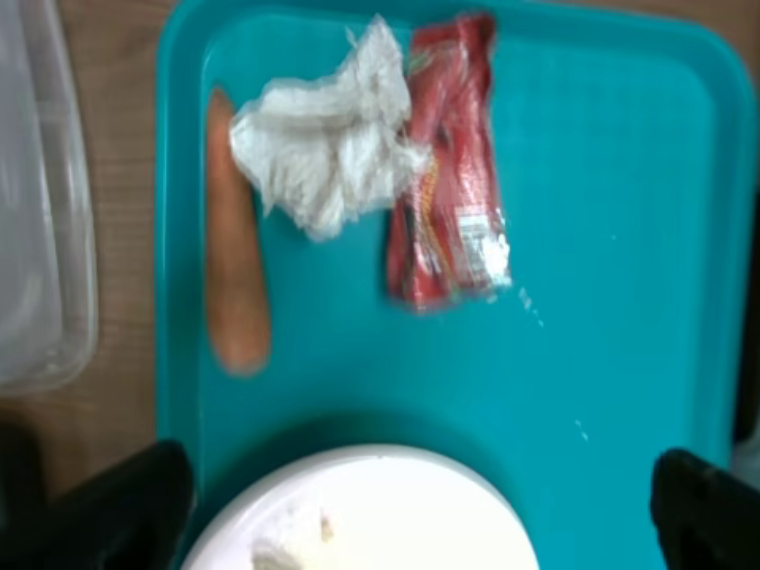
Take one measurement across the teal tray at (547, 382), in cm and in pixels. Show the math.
Physical size ≈ 31.3 cm
Edges: (157, 274), (744, 292)
Apparent size = √((744 - 157)² + (292 - 274)²) = 587 px
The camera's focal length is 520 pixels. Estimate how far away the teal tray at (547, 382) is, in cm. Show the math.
Depth = focal length × physical size / apparent size = 520 × 31.3 / 587 = 27.7 cm
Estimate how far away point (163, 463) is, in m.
0.085
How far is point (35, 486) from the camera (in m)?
0.232
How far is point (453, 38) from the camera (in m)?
0.222
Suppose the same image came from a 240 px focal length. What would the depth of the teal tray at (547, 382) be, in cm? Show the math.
Depth = focal length × physical size / apparent size = 240 × 31.3 / 587 = 12.8 cm
